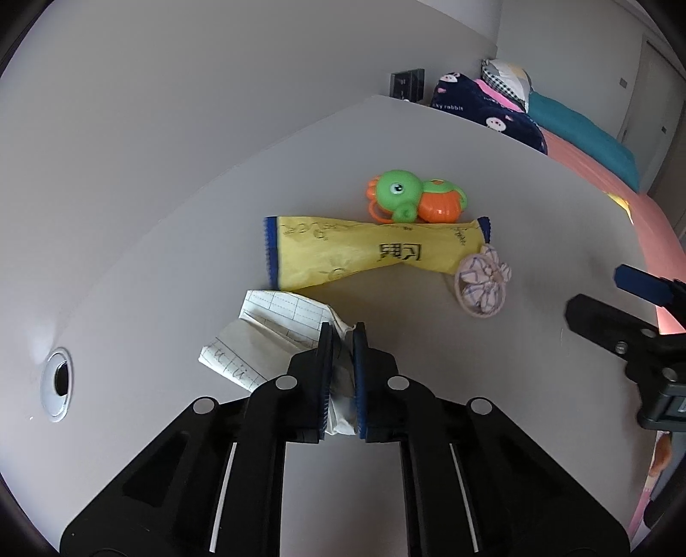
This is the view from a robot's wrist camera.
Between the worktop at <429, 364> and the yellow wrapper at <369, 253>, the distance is 2.6 inches.
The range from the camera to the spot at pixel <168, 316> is 5.4 inches.
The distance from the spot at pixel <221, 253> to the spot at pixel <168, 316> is 2.2 inches.
